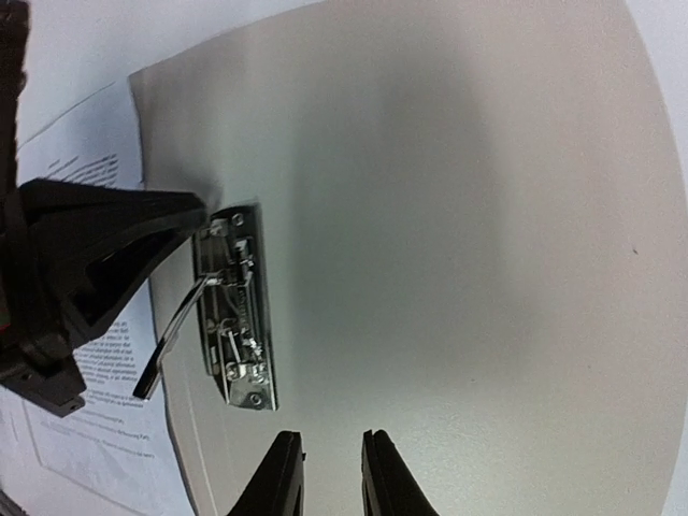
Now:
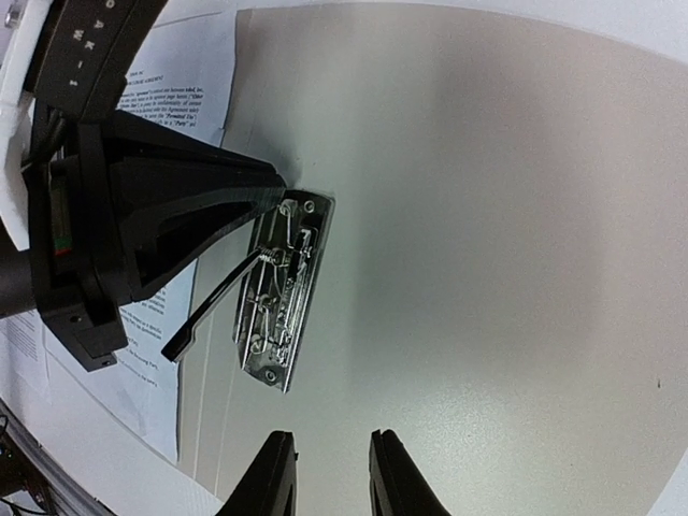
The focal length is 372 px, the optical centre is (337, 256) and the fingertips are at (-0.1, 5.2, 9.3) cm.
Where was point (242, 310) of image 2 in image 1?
[207, 342]
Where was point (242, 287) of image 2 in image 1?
[200, 319]
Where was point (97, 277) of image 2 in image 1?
[35, 343]
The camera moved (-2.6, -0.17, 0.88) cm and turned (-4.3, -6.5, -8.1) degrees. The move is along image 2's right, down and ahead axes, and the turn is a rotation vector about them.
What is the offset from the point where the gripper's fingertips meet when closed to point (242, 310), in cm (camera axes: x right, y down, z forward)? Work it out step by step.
Same point in image 1: (207, 342)
Lens distortion: too large to triangulate
Depth by eye ≈ 18.9 cm
Right of the camera ≈ -5.0 cm
Down from the camera ≈ 2.8 cm
From the fingertips = (right, down, depth) - fingertips = (-5.0, 2.8, 18.9) - (-0.1, 5.2, 9.3) = (-4.9, -2.4, 9.6) cm
Between the fingers? no
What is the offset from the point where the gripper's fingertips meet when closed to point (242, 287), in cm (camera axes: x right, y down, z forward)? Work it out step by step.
Same point in image 1: (200, 319)
Lens distortion: too large to triangulate
Depth by eye ≈ 18.8 cm
Right of the camera = (x - centre x) × depth / focal length = (242 - 337) × 18.8 / 372 = -4.8 cm
Down from the camera = (y - centre y) × depth / focal length = (287 - 256) × 18.8 / 372 = 1.6 cm
From the fingertips = (right, down, depth) - fingertips = (-4.8, 1.6, 18.8) - (-0.1, 5.2, 9.3) = (-4.7, -3.6, 9.5) cm
Between the fingers? no
